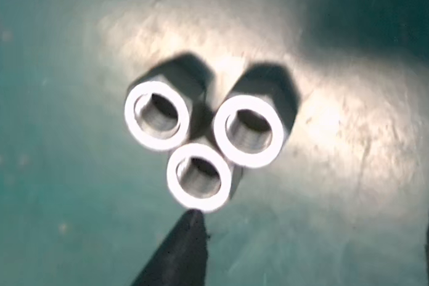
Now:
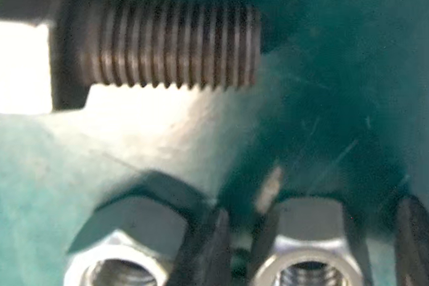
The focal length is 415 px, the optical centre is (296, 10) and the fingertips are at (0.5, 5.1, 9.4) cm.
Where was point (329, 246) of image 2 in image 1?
[261, 101]
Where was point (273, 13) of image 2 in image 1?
out of view
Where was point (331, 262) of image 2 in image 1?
[261, 112]
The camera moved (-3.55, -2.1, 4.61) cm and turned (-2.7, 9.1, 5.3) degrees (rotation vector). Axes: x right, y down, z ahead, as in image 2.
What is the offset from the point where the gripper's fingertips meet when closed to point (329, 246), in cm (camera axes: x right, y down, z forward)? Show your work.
Same point in image 1: (261, 101)
Lens distortion: small
Corrected for the turn = (261, 101) rotated by (2.7, -9.1, -5.3) degrees = (202, 89)
Parallax in y = 89 - 246 = -157 px
Pixels from centre = 89 - 10 = 79 px
Depth = (focal length * move down - pixels from centre * move ahead) / parallax = (415 * (-2.1) - 79 * 4.61) / (-157) = (-871.5 - 364.19) / (-157) = -1235.69 / (-157) = 7.9 cm
Right of the camera ≈ 0.6 cm
Down from the camera ≈ 4.2 cm
From the fingertips = (right, down, depth) - fingertips = (0.6, 4.2, 7.9) - (0.5, 5.1, 9.4) = (0.1, -0.9, -1.5) cm
Would closing now pinch that exact spot? maybe
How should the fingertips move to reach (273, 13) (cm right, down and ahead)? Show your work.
Same point in image 1: out of view, so can't triangulate
Estimated depth ≈ 8.2 cm
Right of the camera = (x - centre x) * depth / focal length = (273 - 296) * 8.2 / 415 = -0.5 cm
Down from the camera = (y - centre y) * depth / focal length = (13 - 10) * 8.2 / 415 = 0.1 cm
From the fingertips = (right, down, depth) - fingertips = (-0.5, 0.1, 8.2) - (0.5, 5.1, 9.4) = (-1.0, -5.0, -1.2) cm
Would closing now pinch that exact spot? no
